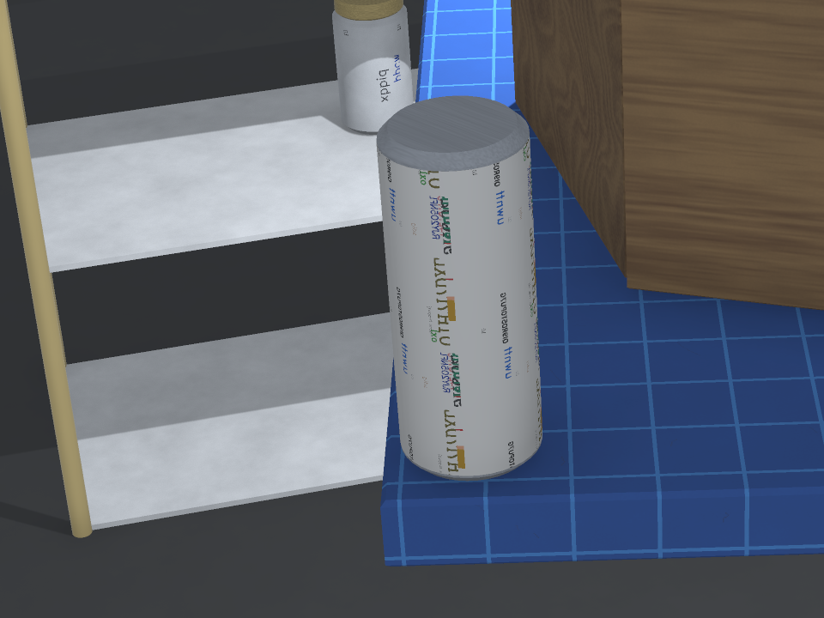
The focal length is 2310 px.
**Question:** So how far away from us is point <688, 102> in this picture?
**Answer:** 90.1 cm.

**Question:** Which lies at a shorter distance from the camera: the can at <462, 285> or point <234, 178>?
**Answer:** The can at <462, 285>.

**Question:** Distance between the can at <462, 285> and point <234, 178> please
**Answer:** 129.1 cm.

**Question:** What's nearer the camera in this picture, point <527, 513> or point <547, 93>?
**Answer:** Point <527, 513>.

**Question:** What's the range from the camera to point <381, 438>?
**Answer:** 217.8 cm.

